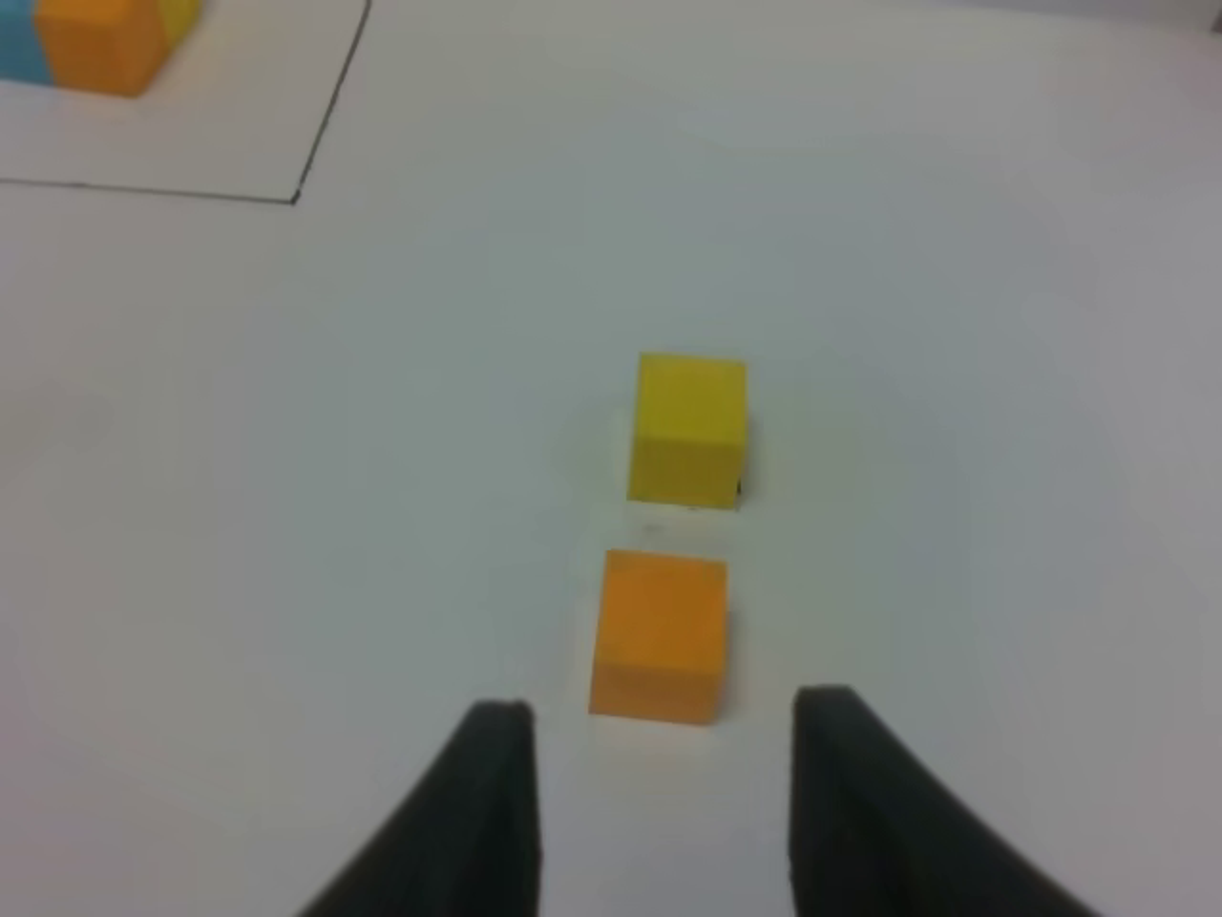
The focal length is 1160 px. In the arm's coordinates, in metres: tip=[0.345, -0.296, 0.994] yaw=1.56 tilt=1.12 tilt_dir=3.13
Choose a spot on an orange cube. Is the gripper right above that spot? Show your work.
Orange cube: at (659, 650)
Going straight down, the gripper lands: below the picture
Error right in the picture ~ 0.022 m
Error up in the picture ~ 0.130 m
Picture right, in the arm's axes = (cos(yaw), sin(yaw)) = (cos(1.56), sin(1.56)) = (0.011, 1.000)
Picture up, in the arm's axes = (-sin(yaw), cos(yaw)) = (-1.000, 0.011)
Move = error right * picture right + error up * picture up = 0.022 * (0.011, 1.000) + 0.130 * (-1.000, 0.011) = (-0.130, 0.023) m
New position = tip + move = (0.345, -0.296) + (-0.130, 0.023) = (0.215, -0.273) m
Length of the move = sqrt((-0.130)**2 + 0.023**2) = 0.132 m
Lined up (within 0.02 m)? 0.132 >= 0.02, so no
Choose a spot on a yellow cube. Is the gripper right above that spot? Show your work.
Yellow cube: at (690, 434)
Going straight down, the gripper lands: below the picture
Error right in the picture ~ 0.036 m
Error up in the picture ~ 0.213 m
Picture right, in the arm's axes = (cos(yaw), sin(yaw)) = (cos(1.56), sin(1.56)) = (0.011, 1.000)
Picture up, in the arm's axes = (-sin(yaw), cos(yaw)) = (-1.000, 0.011)
Move = error right * picture right + error up * picture up = 0.036 * (0.011, 1.000) + 0.213 * (-1.000, 0.011) = (-0.213, 0.038) m
New position = tip + move = (0.345, -0.296) + (-0.213, 0.038) = (0.132, -0.258) m
Length of the move = sqrt((-0.213)**2 + 0.038**2) = 0.216 m
Lined up (within 0.02 m)? 0.216 >= 0.02, so no
